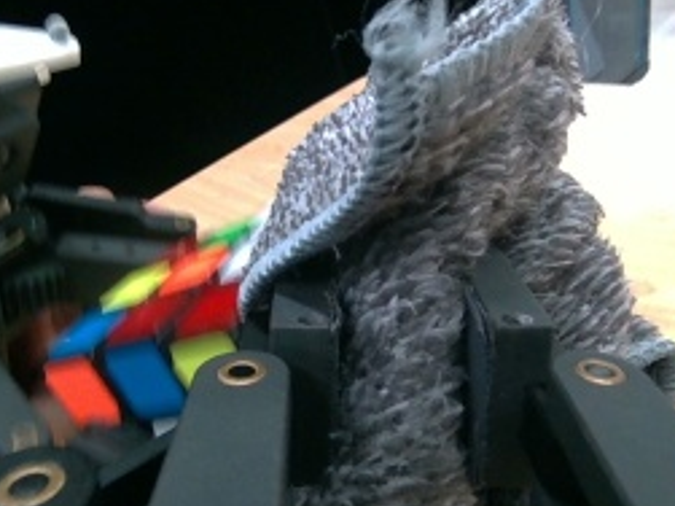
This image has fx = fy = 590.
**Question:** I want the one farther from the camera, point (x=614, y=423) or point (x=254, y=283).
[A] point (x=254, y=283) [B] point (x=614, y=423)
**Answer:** [A] point (x=254, y=283)

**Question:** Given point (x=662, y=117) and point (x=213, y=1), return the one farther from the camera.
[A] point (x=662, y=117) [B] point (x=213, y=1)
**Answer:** [B] point (x=213, y=1)

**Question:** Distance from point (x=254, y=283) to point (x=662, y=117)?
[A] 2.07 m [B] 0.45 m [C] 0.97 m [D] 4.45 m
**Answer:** [B] 0.45 m

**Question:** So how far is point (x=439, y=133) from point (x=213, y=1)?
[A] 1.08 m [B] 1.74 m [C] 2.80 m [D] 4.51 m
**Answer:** [A] 1.08 m

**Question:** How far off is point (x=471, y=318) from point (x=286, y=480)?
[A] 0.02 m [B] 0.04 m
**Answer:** [B] 0.04 m

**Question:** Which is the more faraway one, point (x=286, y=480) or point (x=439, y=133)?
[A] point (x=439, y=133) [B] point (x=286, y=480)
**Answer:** [A] point (x=439, y=133)

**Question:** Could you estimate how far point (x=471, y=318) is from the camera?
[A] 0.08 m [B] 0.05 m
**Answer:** [A] 0.08 m

